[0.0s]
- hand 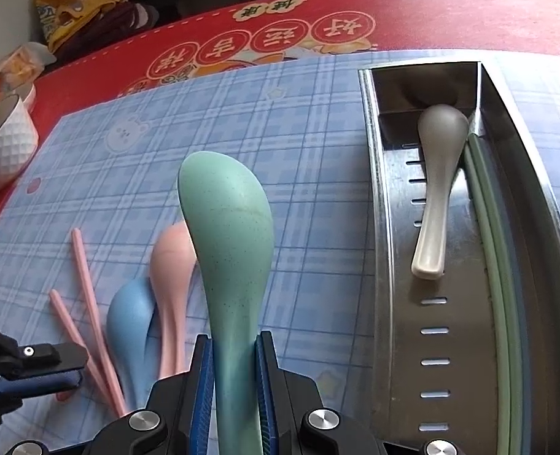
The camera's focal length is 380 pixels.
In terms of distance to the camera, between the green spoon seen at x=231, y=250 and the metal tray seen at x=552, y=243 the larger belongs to the metal tray.
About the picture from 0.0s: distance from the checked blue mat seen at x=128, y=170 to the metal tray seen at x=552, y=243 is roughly 0.33 m
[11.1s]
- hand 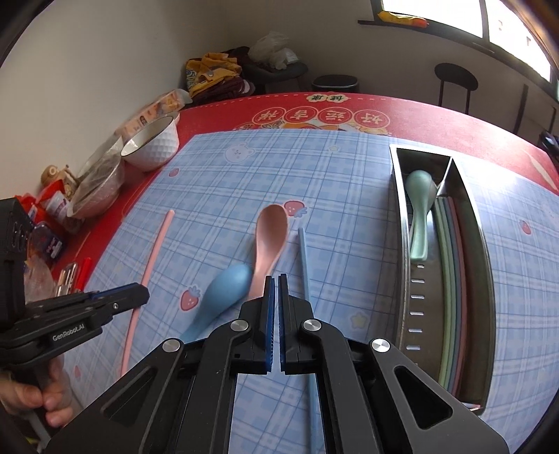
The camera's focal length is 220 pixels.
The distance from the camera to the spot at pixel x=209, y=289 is 0.20 m.
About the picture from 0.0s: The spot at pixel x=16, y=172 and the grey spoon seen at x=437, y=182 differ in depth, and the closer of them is the grey spoon seen at x=437, y=182.
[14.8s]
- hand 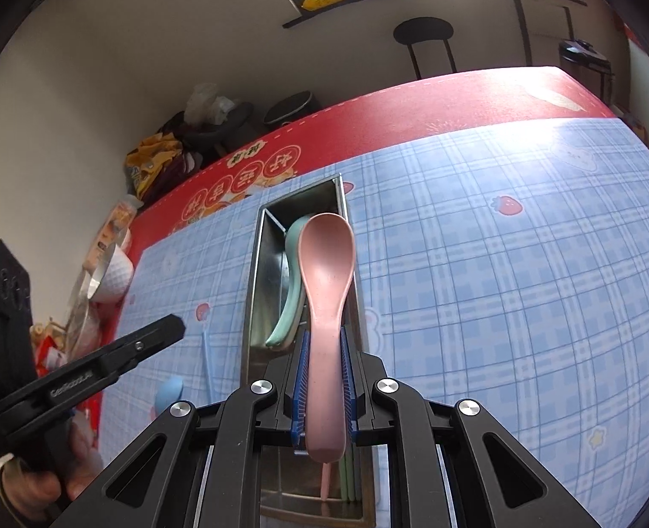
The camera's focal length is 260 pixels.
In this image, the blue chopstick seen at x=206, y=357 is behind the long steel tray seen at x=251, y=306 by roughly 0.05 m.
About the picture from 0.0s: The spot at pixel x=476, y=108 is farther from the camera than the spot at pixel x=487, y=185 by 0.05 m.
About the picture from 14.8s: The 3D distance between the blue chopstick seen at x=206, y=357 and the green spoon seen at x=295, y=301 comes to 0.13 m.
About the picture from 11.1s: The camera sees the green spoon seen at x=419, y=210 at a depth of 0.19 m.
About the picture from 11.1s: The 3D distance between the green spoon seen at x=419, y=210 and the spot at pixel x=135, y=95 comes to 0.96 m.
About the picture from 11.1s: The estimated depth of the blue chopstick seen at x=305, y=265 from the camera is 0.20 m.
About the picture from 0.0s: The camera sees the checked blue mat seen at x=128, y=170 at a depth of 0.32 m.
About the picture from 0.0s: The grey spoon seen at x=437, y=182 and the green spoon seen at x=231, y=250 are 0.15 m apart.
